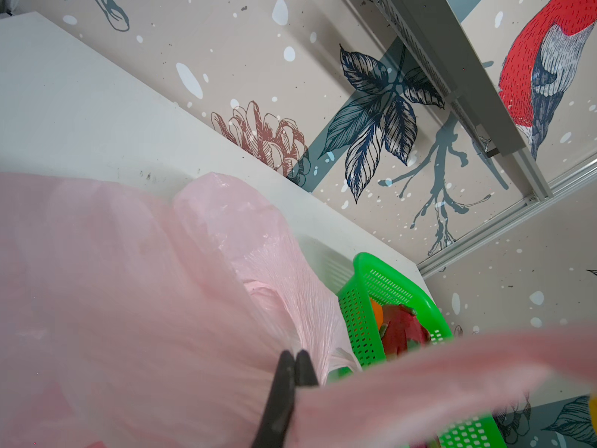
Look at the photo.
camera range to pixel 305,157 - 24.6in.
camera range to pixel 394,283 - 19.3in.
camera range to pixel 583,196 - 27.7in.
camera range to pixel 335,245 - 23.7in.
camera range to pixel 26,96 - 11.4in.
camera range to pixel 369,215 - 30.8in.
